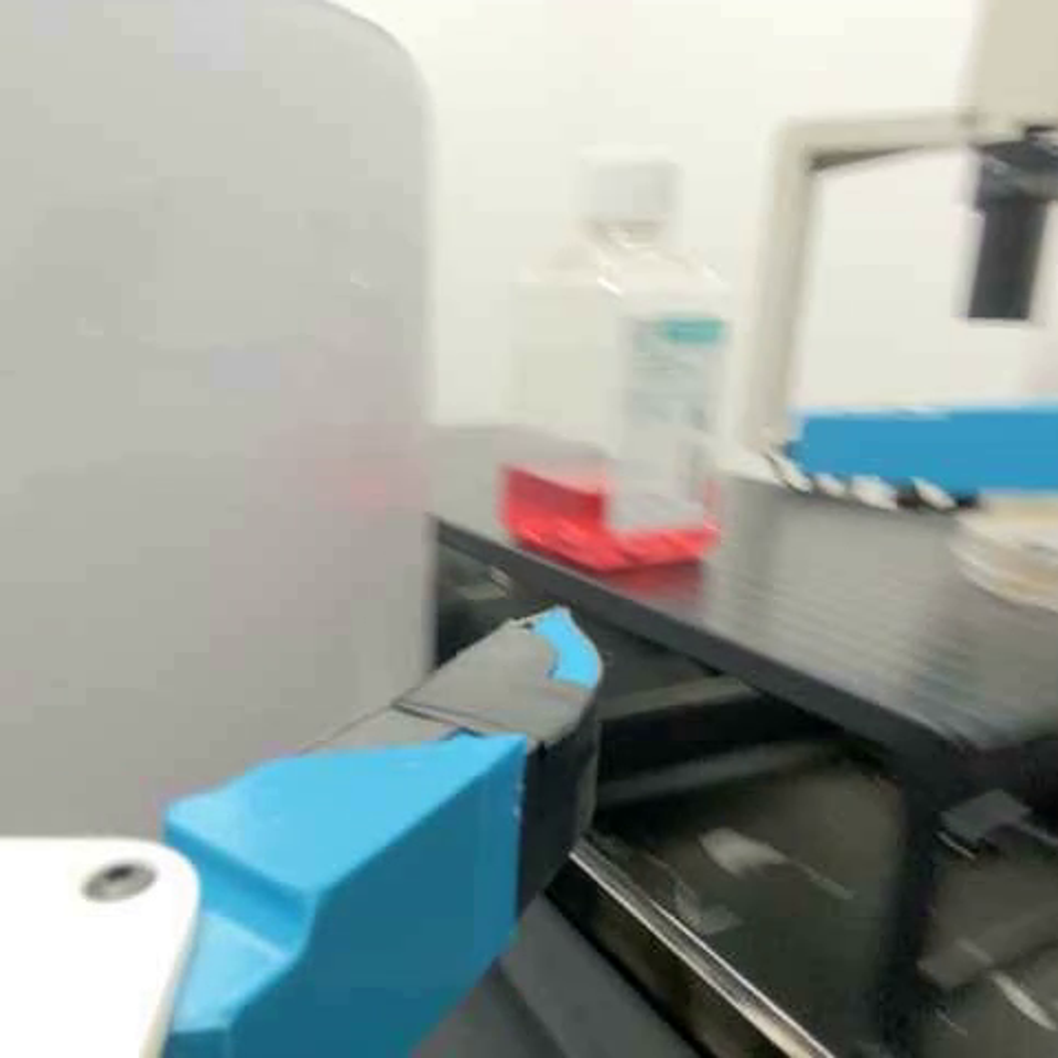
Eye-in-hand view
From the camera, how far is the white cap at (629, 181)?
38.3 cm
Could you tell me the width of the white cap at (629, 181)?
3.7 cm
